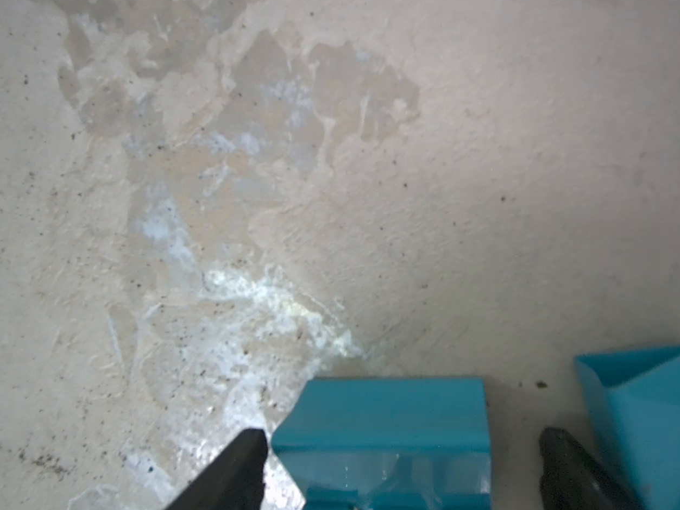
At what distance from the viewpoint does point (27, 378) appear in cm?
14.6

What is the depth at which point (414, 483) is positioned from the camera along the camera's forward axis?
3.33 inches

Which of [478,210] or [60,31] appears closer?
[478,210]

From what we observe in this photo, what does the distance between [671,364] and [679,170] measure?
0.047 metres

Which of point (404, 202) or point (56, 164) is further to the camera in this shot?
point (56, 164)

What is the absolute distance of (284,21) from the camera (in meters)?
0.117

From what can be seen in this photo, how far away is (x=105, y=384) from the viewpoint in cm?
13.5

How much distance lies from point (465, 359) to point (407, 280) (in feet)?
0.085

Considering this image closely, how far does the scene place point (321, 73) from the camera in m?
0.112

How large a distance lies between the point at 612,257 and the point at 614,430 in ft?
0.132

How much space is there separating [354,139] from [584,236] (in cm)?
6.9

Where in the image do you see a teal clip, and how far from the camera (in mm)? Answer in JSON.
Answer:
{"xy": [388, 419], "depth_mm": 88}

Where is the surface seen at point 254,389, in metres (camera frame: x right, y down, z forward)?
(-0.024, 0.038, 0.118)

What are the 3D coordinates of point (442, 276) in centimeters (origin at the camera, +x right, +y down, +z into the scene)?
(3.0, 0.6, 10.0)

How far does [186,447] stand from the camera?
4.94 inches

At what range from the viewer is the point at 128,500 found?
0.132 metres

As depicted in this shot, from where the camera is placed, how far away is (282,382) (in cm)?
11.5
